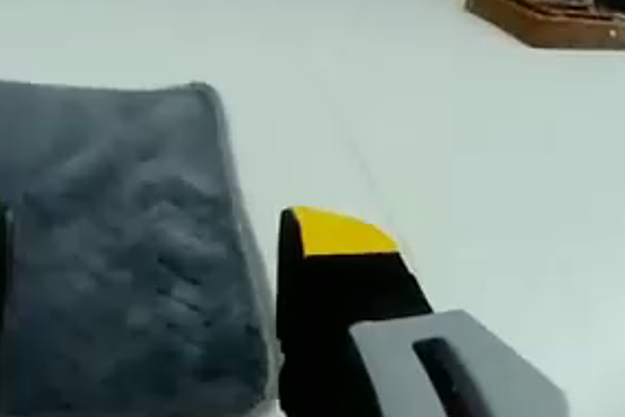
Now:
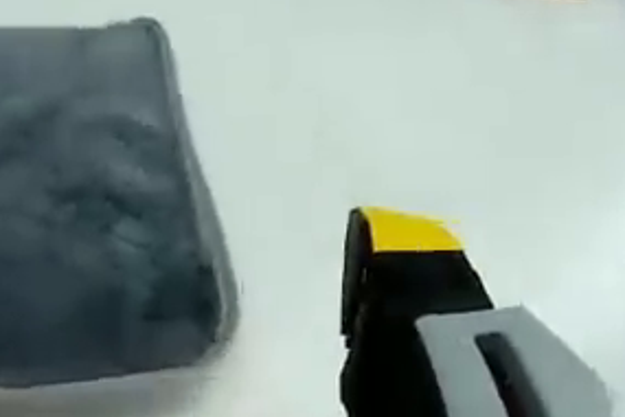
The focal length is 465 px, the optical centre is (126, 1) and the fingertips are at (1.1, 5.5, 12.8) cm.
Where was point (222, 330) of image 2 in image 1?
[269, 388]
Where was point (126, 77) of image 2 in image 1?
[180, 142]
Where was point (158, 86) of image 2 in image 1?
[213, 152]
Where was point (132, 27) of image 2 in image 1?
[186, 92]
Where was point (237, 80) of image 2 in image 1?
[288, 145]
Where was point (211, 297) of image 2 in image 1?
[260, 357]
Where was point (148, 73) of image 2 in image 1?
[202, 138]
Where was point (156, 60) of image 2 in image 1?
[210, 125]
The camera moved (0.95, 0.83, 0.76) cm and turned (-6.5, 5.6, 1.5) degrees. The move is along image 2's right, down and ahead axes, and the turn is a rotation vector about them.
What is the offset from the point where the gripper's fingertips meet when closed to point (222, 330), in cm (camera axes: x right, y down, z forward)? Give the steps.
Match in image 1: (269, 388)
Lens distortion: too large to triangulate
Depth by eye ~ 14.0 cm
Right of the camera ~ 3.6 cm
Down from the camera ~ 12.4 cm
Offset = (right, down, depth) - fingertips = (3.6, 12.4, 14.0) - (1.1, 5.5, 12.8) = (2.5, 6.9, 1.2) cm
Would closing now pinch that exact spot? no
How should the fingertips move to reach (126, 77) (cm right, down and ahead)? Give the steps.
Match in image 1: (180, 142)
Lens distortion: too large to triangulate
Depth by eye ~ 31.6 cm
Right of the camera = (x - centre x) * depth / focal length = (126 - 126) * 31.6 / 465 = 0.0 cm
Down from the camera = (y - centre y) * depth / focal length = (77 - 1) * 31.6 / 465 = 5.2 cm
Offset = (right, down, depth) - fingertips = (0.0, 5.2, 31.6) - (1.1, 5.5, 12.8) = (-1.1, -0.3, 18.8) cm
Would closing now pinch that exact spot? no
